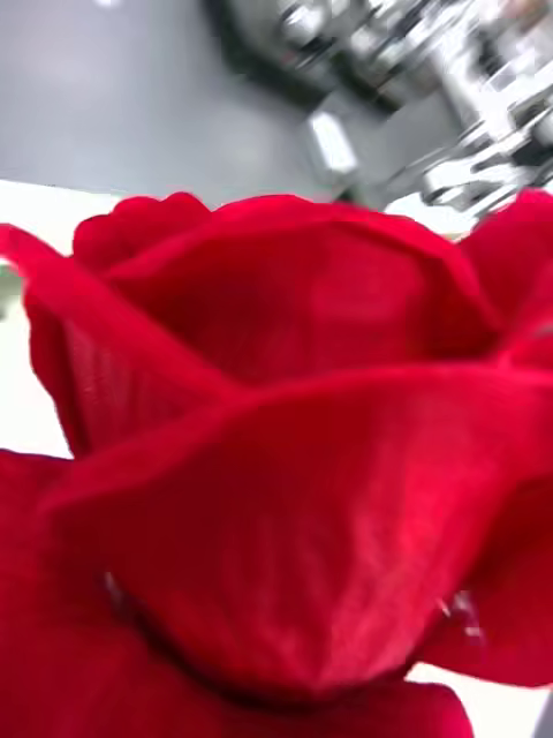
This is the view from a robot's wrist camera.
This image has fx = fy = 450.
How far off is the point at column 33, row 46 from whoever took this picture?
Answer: It's about 153.2 cm away.
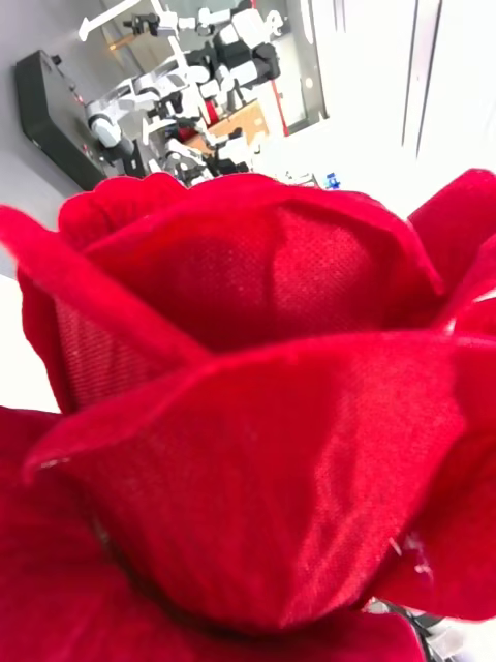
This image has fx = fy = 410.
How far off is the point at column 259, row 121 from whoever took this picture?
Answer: It's about 575.5 cm away.
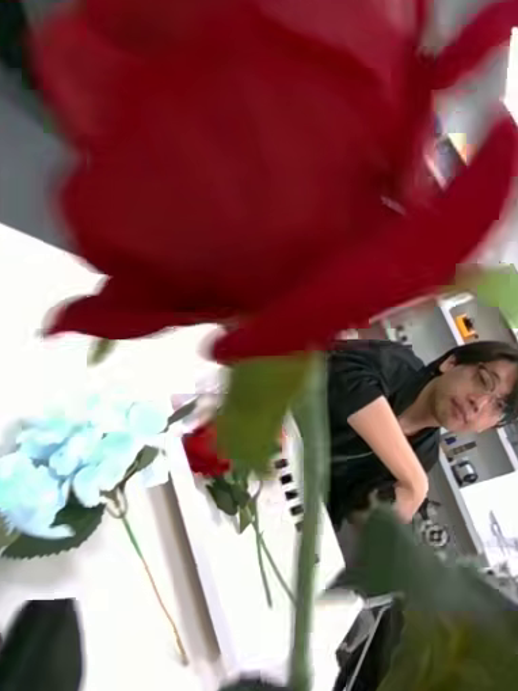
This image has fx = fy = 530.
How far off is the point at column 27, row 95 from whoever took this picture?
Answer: It's about 231.9 cm away.
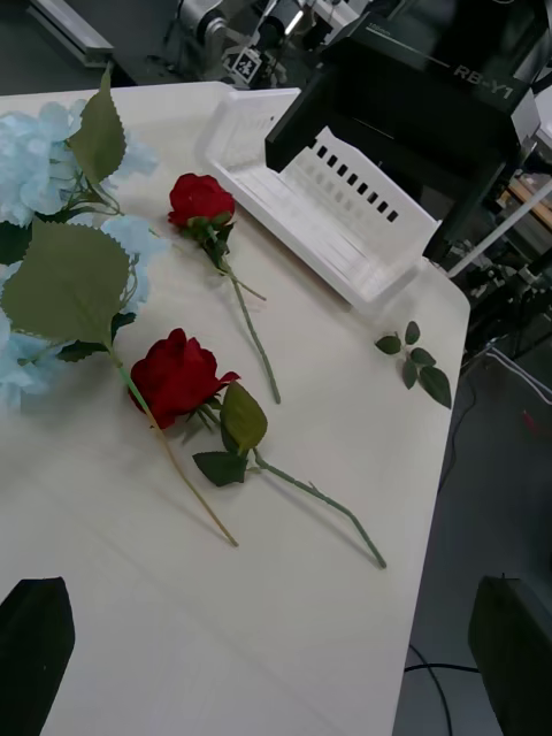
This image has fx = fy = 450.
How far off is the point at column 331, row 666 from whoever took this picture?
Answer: It's about 36.4 cm away.
